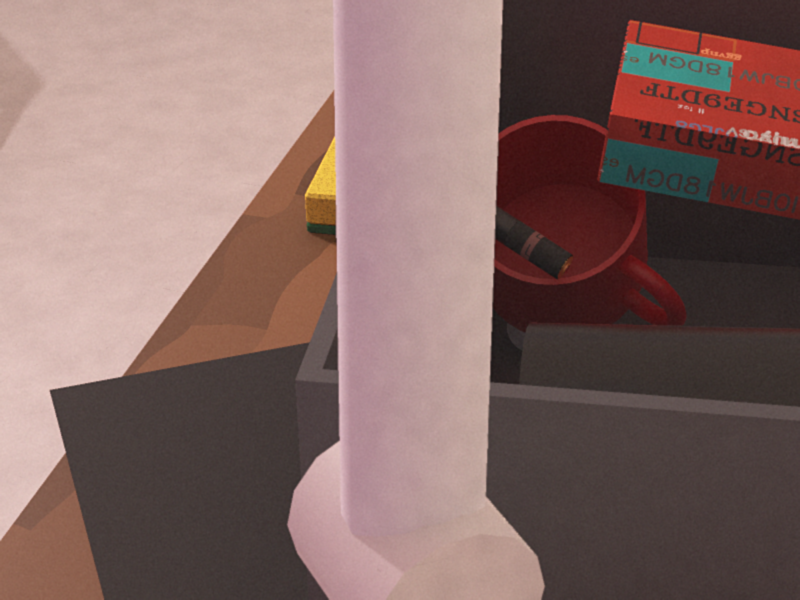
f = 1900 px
- Estimate the extra distance from the camera to the point at (330, 164) compared with the battery seen at (531, 244). Answer in a sentence.
- The depth gap between the battery seen at (531, 244) and the farther point at (330, 164) is 9.7in.
- What is the depth value of the point at (49, 366)? Answer in a sentence.
- The point at (49, 366) is at a depth of 95.6in.
- Given the point at (497, 498) and the mug seen at (579, 223), return the one closer to the camera. Answer in a sentence.
- In the comparison between the point at (497, 498) and the mug seen at (579, 223), the closer to the camera is the point at (497, 498).
- Estimate how far from the lens the point at (657, 16) is. Answer in a sentence.
- The point at (657, 16) has a depth from the camera of 40.6in.
- How far does the point at (41, 524) lie from the point of view of this shot? Answer in a sentence.
- By my estimate, the point at (41, 524) is 36.1in from the camera.
- Now find how far the battery seen at (531, 244) is from the mug seen at (579, 223). Answer in a sentence.
- Measured in 3D, the distance from the mug seen at (579, 223) to the battery seen at (531, 244) is 4.1in.
- Which of the point at (618, 211) and the point at (318, 155) is at the greater distance from the camera? Answer in a sentence.
- Of the point at (618, 211) and the point at (318, 155), the more remote from the camera is the point at (318, 155).
